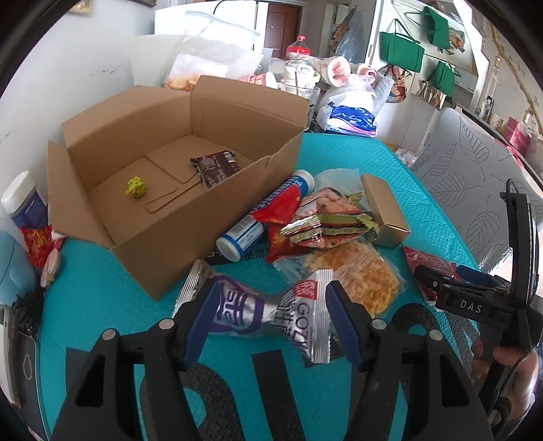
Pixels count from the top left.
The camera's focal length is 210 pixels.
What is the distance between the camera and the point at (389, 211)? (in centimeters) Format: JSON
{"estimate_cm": 22}

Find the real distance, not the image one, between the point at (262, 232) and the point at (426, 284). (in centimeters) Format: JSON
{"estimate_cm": 18}

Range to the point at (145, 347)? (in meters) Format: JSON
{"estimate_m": 0.06}

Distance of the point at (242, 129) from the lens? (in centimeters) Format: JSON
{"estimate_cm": 29}

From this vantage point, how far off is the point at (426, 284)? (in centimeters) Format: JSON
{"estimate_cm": 16}

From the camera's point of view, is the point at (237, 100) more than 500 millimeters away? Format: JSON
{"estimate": false}

